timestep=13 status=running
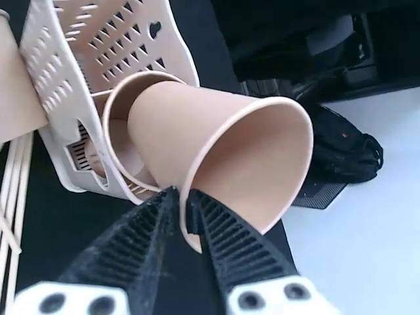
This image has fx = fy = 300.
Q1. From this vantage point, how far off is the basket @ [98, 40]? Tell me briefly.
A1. Depth: 27.3 centimetres.

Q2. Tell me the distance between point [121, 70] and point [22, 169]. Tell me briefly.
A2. Approximately 12.6 centimetres.

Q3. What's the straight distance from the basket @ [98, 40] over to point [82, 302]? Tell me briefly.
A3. Estimated: 25.8 centimetres.

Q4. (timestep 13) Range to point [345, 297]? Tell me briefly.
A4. 76.8 centimetres or so.

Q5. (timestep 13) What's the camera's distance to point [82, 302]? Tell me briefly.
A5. Around 7.3 centimetres.

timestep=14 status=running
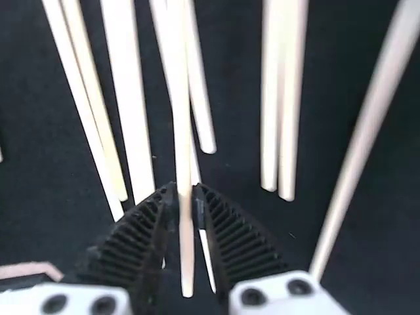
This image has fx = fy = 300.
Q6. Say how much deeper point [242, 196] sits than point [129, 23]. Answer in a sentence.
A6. It's 3.4 centimetres farther away.

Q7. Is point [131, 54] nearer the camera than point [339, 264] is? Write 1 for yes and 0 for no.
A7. 1

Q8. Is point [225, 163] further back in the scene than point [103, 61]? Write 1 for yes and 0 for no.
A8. 1

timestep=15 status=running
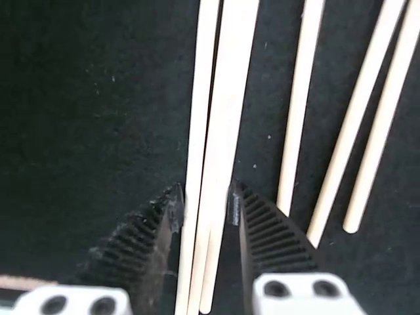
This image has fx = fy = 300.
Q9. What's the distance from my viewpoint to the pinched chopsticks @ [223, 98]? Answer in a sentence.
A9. I'd estimate 11.4 centimetres.

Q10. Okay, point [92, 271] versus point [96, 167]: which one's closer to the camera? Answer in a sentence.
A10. Point [92, 271] is closer to the camera.

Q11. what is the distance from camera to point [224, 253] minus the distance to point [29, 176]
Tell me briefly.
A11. By about 3.0 centimetres.

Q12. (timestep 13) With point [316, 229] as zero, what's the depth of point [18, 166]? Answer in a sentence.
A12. I'd say -69.6 centimetres.

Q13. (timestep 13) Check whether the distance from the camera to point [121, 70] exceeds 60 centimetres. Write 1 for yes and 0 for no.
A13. 0

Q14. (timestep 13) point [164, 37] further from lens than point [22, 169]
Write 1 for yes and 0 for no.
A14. 0

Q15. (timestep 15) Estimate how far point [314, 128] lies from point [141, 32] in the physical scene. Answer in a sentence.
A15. My estimate is 7.4 centimetres.

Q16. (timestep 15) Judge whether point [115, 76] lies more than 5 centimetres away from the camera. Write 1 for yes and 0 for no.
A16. 1

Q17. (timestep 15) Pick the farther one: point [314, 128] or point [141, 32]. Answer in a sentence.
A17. The farther one is point [314, 128].

